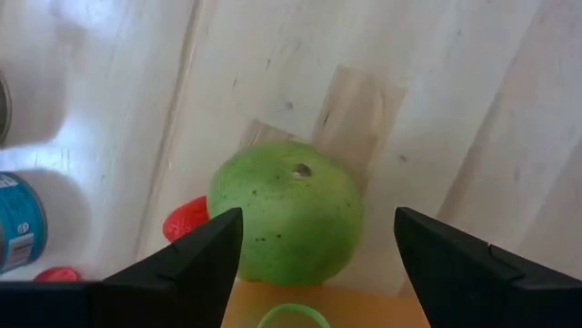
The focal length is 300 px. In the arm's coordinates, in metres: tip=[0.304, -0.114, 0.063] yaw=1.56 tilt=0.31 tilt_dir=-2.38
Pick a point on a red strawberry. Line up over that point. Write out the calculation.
Red strawberry: at (186, 219)
Going straight down, the gripper lands at: (326, 206)
Gap right in the picture: about -0.091 m
Gap up in the picture: about -0.022 m
Picture right, in the arm's axes = (cos(yaw), sin(yaw)) = (cos(1.56), sin(1.56)) = (0.011, 1.000)
Picture up, in the arm's axes = (-sin(yaw), cos(yaw)) = (-1.000, 0.011)
Move = gap right * picture right + gap up * picture up = -0.091 * (0.011, 1.000) + (-0.022) * (-1.000, 0.011) = (0.021, -0.091) m
New position = tip + move = (0.304, -0.114) + (0.021, -0.091) = (0.325, -0.205) m
Length of the move = sqrt(0.021^2 + (-0.091)^2) = 0.093 m
Lined up to begin with (within 0.02 m)? 0.093 >= 0.02, so no
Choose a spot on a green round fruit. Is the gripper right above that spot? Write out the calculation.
Green round fruit: at (286, 223)
Going straight down, the gripper lands at: (326, 206)
Gap right in the picture: about -0.015 m
Gap up in the picture: about -0.006 m
Picture right, in the arm's axes = (cos(yaw), sin(yaw)) = (cos(1.56), sin(1.56)) = (0.011, 1.000)
Picture up, in the arm's axes = (-sin(yaw), cos(yaw)) = (-1.000, 0.011)
Move = gap right * picture right + gap up * picture up = -0.015 * (0.011, 1.000) + (-0.006) * (-1.000, 0.011) = (0.006, -0.015) m
New position = tip + move = (0.304, -0.114) + (0.006, -0.015) = (0.310, -0.129) m
Length of the move = sqrt(0.006^2 + (-0.015)^2) = 0.016 m
Lined up (within 0.02 m)? 0.016 < 0.02, so yes
